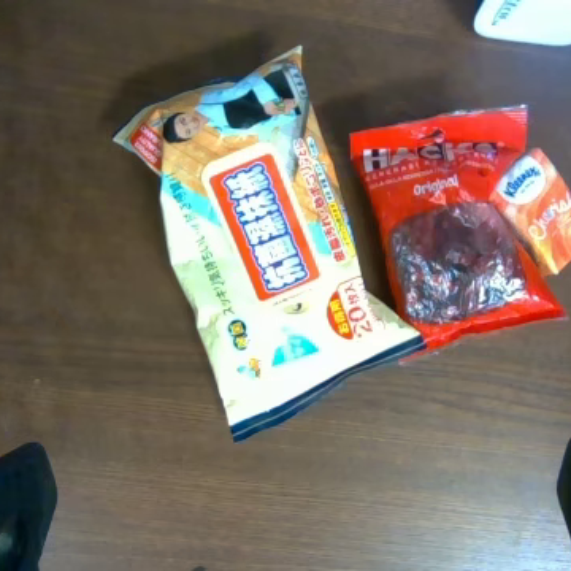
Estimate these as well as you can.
Question: If this photo were flipped left-to-right, on which side would the red candy bag at pixel (470, 287) appear, left or right?
Answer: left

Question: Suppose a robot drags the red candy bag at pixel (470, 287) a little to the left. Relative to the image, is that away from the centre or toward the centre?
Answer: toward the centre

